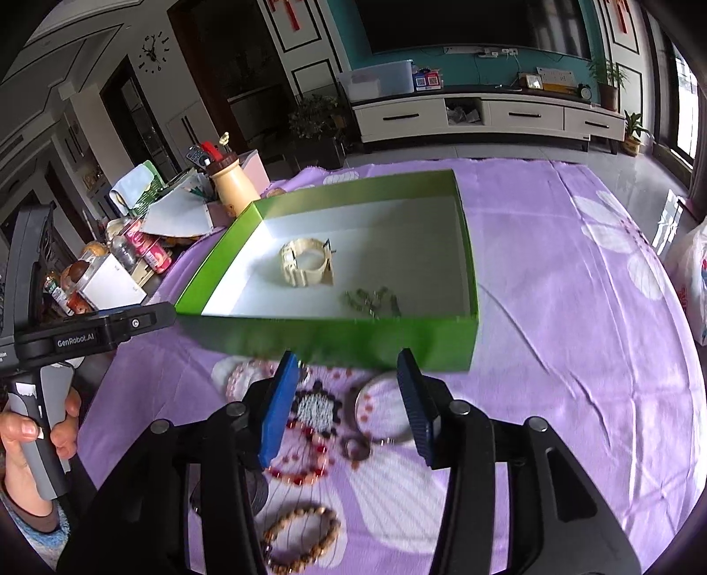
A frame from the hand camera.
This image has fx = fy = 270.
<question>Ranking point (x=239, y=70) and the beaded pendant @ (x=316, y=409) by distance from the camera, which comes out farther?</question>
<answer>Point (x=239, y=70) is more distant.</answer>
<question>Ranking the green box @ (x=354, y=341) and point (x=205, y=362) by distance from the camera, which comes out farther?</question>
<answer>Point (x=205, y=362) is more distant.</answer>
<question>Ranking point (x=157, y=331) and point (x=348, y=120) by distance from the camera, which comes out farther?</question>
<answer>Point (x=348, y=120) is more distant.</answer>
